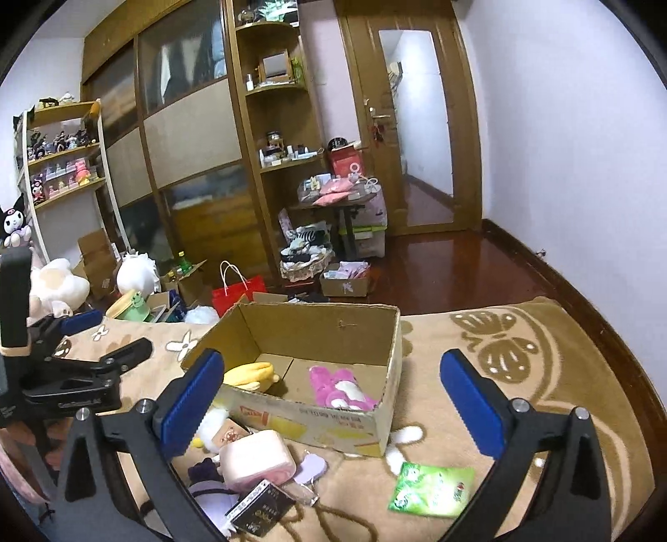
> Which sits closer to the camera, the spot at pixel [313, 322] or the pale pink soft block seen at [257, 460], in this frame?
It looks like the pale pink soft block seen at [257, 460] is nearer.
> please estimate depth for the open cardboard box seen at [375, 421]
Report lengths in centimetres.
That's 18.7 centimetres.
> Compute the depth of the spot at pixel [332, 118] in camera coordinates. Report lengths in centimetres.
The depth is 154.4 centimetres.
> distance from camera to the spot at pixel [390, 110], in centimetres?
Close to 149.4 centimetres.
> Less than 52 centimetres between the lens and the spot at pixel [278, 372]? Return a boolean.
True
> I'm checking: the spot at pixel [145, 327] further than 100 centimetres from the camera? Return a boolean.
False
